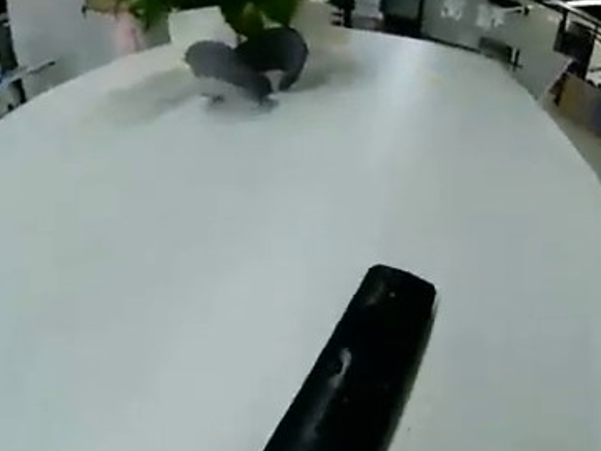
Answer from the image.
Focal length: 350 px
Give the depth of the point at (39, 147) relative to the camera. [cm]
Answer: roughly 37.4 cm
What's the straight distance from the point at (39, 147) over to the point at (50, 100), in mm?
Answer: roughly 350 mm
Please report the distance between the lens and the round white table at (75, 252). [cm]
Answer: roughly 20.5 cm
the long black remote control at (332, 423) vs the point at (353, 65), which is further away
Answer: the point at (353, 65)
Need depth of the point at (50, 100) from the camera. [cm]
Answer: roughly 60.3 cm
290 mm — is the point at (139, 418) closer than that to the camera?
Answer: yes
